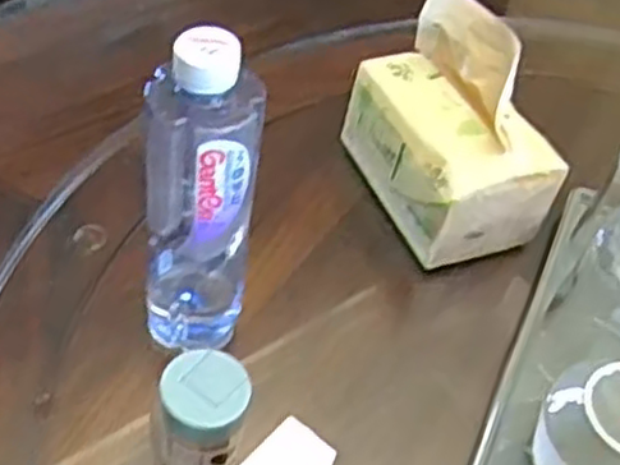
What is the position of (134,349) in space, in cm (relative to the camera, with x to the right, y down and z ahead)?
(-11.9, 8.0, 59.1)

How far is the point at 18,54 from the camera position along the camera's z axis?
2.890ft

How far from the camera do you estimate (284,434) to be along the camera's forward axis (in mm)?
464

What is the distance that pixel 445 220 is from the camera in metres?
0.618

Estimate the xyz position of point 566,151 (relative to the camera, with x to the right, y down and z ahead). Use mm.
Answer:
(242, -77, 885)

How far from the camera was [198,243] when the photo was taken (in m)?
0.496

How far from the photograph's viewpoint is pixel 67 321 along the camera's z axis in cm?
60.0

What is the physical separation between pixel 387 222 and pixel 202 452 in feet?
0.892

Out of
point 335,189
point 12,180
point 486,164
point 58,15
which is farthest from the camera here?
point 58,15

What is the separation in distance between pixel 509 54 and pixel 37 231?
0.355 meters

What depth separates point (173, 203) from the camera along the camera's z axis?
1.581 ft

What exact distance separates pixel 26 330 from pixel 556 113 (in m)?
0.550

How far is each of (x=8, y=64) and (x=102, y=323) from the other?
1.291 ft

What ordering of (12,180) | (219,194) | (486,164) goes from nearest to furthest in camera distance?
(219,194) → (486,164) → (12,180)

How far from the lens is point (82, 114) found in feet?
2.768

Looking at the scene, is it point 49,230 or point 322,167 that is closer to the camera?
point 49,230

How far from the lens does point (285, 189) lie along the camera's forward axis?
700 mm

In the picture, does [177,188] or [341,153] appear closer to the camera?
[177,188]

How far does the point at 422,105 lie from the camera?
25.29 inches

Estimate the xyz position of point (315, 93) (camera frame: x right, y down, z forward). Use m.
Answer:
(0.003, -0.118, 0.765)

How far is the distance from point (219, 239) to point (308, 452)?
128mm

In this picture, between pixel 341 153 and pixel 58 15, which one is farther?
pixel 58 15

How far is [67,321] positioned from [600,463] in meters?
0.346
